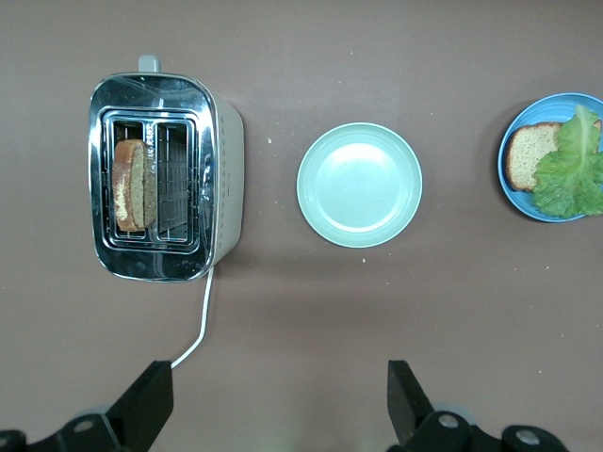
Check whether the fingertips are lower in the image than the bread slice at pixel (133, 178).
Yes
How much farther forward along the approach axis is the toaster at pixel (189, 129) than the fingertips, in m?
0.27 m
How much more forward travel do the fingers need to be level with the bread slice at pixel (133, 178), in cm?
24 cm
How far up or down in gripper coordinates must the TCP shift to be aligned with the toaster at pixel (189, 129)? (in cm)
16 cm up
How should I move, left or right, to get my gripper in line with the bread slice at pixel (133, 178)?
Left
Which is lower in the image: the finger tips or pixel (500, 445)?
Pixel (500, 445)
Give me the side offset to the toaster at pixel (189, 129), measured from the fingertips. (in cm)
12 cm left
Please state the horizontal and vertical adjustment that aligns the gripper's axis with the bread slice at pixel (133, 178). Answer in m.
0.17 m left and 0.10 m up
